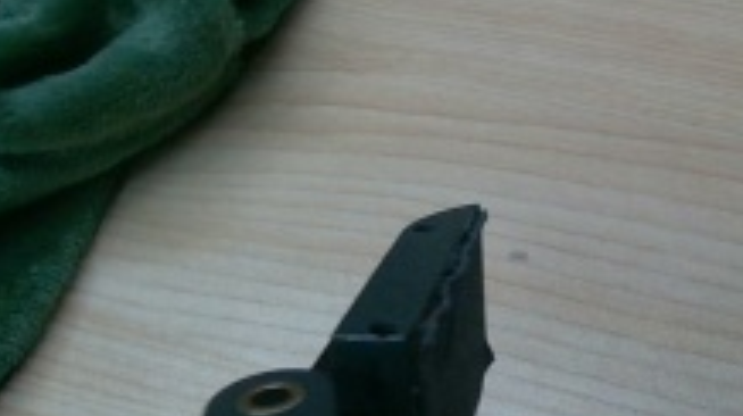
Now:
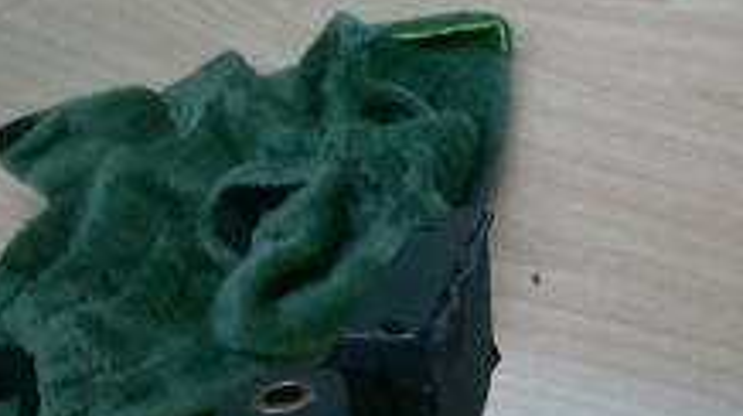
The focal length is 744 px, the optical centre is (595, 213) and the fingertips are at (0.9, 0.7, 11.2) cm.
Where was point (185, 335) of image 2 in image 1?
out of view
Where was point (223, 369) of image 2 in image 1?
out of view
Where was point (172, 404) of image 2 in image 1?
out of view
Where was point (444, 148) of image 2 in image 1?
out of view
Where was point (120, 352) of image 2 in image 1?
out of view
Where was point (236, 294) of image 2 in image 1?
out of view
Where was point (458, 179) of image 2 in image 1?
out of view
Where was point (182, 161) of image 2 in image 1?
out of view
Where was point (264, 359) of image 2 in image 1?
[3, 161]
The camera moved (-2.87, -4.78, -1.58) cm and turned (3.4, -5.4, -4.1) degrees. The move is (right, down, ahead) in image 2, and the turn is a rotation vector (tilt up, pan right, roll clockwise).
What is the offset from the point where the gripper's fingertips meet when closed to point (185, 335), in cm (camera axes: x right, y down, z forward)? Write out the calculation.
Same point in image 1: out of view, so can't triangulate
Depth by eye ≈ 20.5 cm
Right of the camera = (x − centre x) × depth ÷ focal length = (185 − 595) × 20.5 ÷ 744 = -11.3 cm
Down from the camera = (y − centre y) × depth ÷ focal length = (335 − 213) × 20.5 ÷ 744 = 3.4 cm
From the fingertips = (right, down, depth) − fingertips = (-11.3, 3.4, 20.5) − (0.9, 0.7, 11.2) = (-12.2, 2.7, 9.3) cm
Would closing now pinch that exact spot? no
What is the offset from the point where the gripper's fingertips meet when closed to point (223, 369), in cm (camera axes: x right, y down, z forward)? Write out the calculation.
Same point in image 1: out of view, so can't triangulate
Depth by eye ≈ 19.0 cm
Right of the camera = (x − centre x) × depth ÷ focal length = (223 − 595) × 19.0 ÷ 744 = -9.5 cm
Down from the camera = (y − centre y) × depth ÷ focal length = (369 − 213) × 19.0 ÷ 744 = 4.0 cm
From the fingertips = (right, down, depth) − fingertips = (-9.5, 4.0, 19.0) − (0.9, 0.7, 11.2) = (-10.4, 3.3, 7.8) cm
Would closing now pinch that exact spot? no
